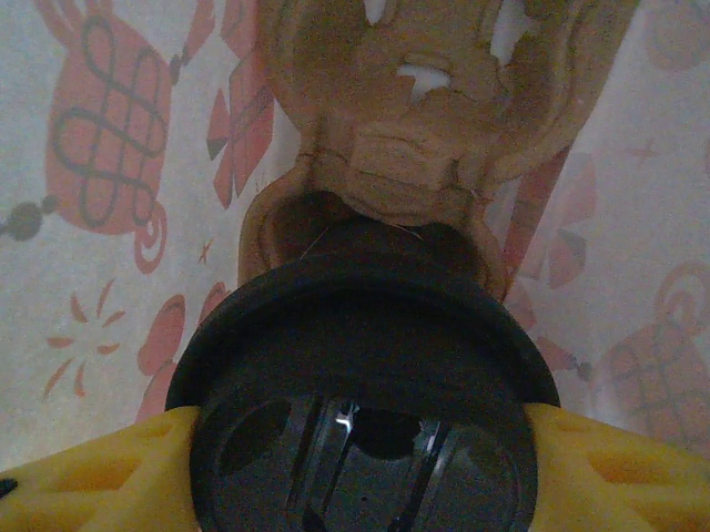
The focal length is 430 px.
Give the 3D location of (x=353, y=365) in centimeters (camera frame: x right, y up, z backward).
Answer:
(-0.1, -1.6, -7.0)

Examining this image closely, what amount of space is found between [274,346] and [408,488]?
0.037 m

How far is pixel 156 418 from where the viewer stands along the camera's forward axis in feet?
0.281

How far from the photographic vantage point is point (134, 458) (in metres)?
0.071

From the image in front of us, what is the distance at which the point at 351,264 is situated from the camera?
82 mm

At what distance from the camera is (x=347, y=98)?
0.450ft

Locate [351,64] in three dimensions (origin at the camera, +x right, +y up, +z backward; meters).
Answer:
(-0.002, 0.065, -0.140)

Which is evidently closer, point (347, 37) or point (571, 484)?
point (571, 484)

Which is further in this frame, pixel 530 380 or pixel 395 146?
pixel 395 146

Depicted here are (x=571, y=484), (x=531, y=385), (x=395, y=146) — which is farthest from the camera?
(x=395, y=146)

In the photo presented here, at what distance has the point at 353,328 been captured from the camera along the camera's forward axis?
0.250ft

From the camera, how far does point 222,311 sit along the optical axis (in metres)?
0.082

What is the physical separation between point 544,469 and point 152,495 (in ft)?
0.215

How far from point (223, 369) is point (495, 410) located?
0.158 ft

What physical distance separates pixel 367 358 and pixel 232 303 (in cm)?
2.9

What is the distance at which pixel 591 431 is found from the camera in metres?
0.077

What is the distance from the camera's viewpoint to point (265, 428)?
2.93 inches

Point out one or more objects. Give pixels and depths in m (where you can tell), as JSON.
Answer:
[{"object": "moulded pulp tray", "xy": [411, 133]}, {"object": "round black-lidded cup", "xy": [355, 366], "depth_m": 0.070}]
